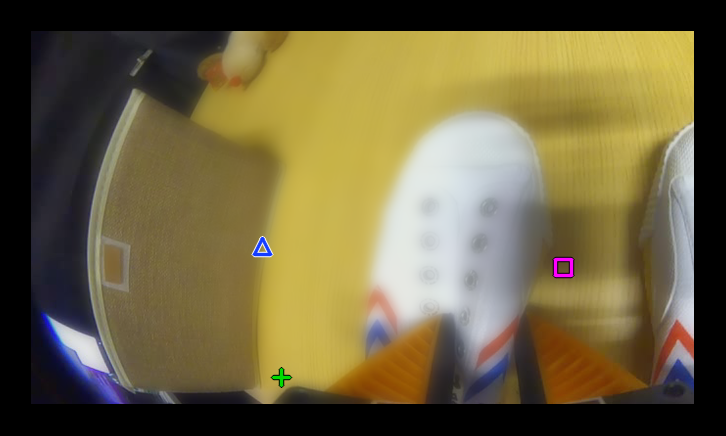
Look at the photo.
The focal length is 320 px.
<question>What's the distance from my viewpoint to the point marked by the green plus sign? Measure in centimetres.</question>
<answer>Around 26.4 cm.</answer>
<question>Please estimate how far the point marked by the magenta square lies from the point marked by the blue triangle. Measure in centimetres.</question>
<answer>About 25.8 cm apart.</answer>
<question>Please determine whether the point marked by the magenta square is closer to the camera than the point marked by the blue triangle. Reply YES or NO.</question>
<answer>YES</answer>
